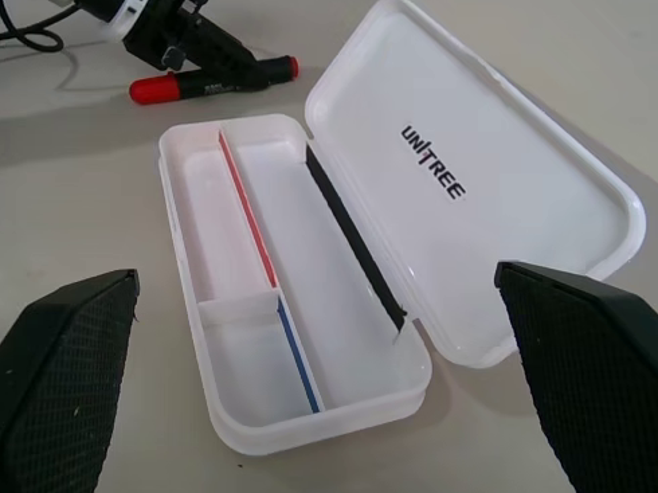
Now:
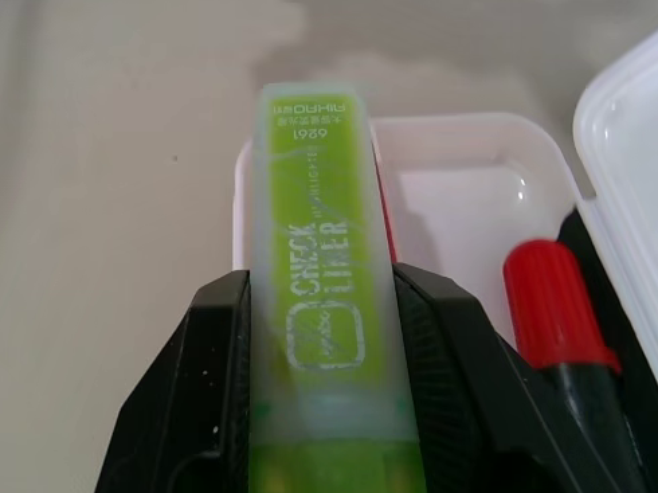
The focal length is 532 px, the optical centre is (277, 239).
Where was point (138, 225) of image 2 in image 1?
[128, 208]
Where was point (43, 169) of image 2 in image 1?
[62, 191]
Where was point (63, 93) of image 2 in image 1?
[63, 154]
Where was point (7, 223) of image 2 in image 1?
[47, 218]
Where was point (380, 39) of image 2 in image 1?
[245, 113]
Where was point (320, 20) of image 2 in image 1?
[210, 107]
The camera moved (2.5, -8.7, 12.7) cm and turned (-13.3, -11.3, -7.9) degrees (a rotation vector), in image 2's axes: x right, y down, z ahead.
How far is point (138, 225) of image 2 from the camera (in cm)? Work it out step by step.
In image 1: (128, 208)
Lens distortion: small
Without the rotation = (128, 208) rotated by (13.3, 11.3, 7.9) degrees = (247, 70)
Disparity in y = 70 - 225 = -155 px
Pixels from centre = 70 - 239 = -169 px
Depth = (focal length * move down - pixels from centre * move ahead) / disparity = (532 * (-8.7) - (-169) * 12.7) / (-155) = (-4628.4 - (-2146.3)) / (-155) = -2482.1 / (-155) = 16.0 cm
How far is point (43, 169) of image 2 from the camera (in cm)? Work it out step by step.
In image 1: (62, 191)
Lens distortion: small
Without the rotation = (62, 191) rotated by (13.3, 11.3, 7.9) degrees = (185, 46)
Disparity in x = 185 - 43 = 142 px
Pixels from centre = 185 - 277 = -92 px
Depth = (focal length * move right - pixels from centre * move ahead) / disparity = (532 * 2.5 - (-92) * 12.7) / 142 = (1330 - (-1168.4)) / 142 = 2498.4 / 142 = 17.6 cm
